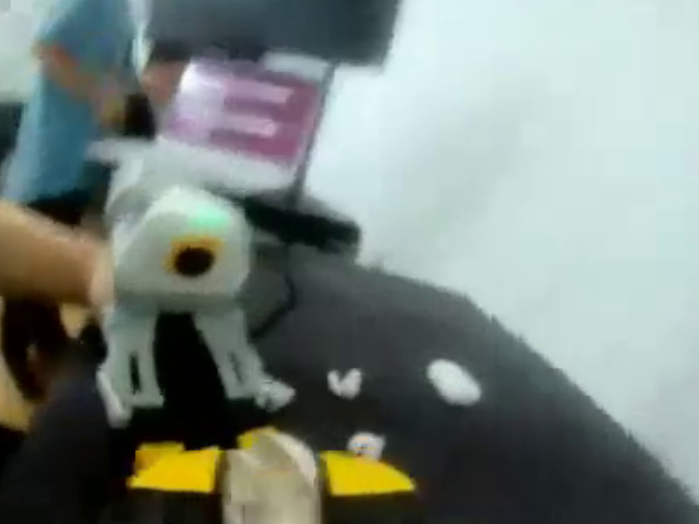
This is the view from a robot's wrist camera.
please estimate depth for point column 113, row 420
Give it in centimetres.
approximately 13.4 centimetres
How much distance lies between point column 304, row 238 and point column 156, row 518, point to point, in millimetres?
approximately 1344 millimetres
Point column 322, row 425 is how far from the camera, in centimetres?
approximately 23.8 centimetres
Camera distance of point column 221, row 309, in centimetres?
approximately 21.4 centimetres
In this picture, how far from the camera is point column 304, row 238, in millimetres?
approximately 1386 millimetres
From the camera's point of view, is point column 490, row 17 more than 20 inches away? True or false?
true
